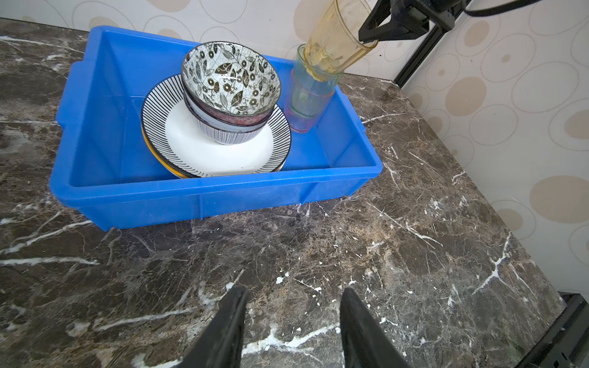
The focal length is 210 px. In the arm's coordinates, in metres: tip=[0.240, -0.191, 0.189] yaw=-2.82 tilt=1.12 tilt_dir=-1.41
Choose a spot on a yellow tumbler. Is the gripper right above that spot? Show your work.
Yellow tumbler: at (337, 31)
Spot straight below the gripper: (237, 328)
Error right in the picture ≈ 0.064 m
Error up in the picture ≈ 0.305 m
Picture right, in the arm's axes = (cos(yaw), sin(yaw)) = (cos(-2.82), sin(-2.82)) = (-0.949, -0.316)
Picture up, in the arm's axes = (-sin(yaw), cos(yaw)) = (0.316, -0.949)
Move = error right × picture right + error up × picture up = 0.064 × (-0.949, -0.316) + 0.305 × (0.316, -0.949) = (0.036, -0.310) m
Goal = tip + move = (0.240, -0.191) + (0.036, -0.310) = (0.276, -0.501) m
Distance to move = √(0.036² + (-0.310)²) = 0.312 m
Lined up (within 0.02 m)? 0.312 ≥ 0.02, so no
